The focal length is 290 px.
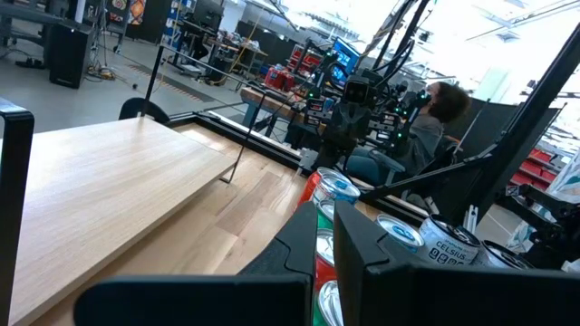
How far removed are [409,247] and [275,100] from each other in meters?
1.68

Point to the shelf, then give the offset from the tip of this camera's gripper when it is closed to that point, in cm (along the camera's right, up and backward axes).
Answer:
(108, 189), offset (-20.6, -0.7, -20.1)

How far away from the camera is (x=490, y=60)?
4.44 m

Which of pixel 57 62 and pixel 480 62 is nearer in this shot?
pixel 57 62

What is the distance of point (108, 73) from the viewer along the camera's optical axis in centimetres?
376.8

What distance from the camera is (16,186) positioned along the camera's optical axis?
0.437ft

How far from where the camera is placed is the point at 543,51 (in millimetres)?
3955

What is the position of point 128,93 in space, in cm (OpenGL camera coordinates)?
(-202.3, 88.6, -360.3)

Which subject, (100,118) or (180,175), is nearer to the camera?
(180,175)

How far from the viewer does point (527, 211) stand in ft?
2.75

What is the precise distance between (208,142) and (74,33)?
3243mm

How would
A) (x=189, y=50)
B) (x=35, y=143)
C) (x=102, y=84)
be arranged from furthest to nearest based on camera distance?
(x=189, y=50) → (x=102, y=84) → (x=35, y=143)

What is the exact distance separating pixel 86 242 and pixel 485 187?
0.80m

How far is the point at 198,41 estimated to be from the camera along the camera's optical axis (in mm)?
5086

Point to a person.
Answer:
[442, 107]

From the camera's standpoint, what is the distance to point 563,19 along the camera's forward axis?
12.462ft

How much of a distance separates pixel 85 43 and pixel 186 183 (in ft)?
11.51

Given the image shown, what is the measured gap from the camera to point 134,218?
288 millimetres

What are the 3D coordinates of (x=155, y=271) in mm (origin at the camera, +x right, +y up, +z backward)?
(-140, -109, -300)
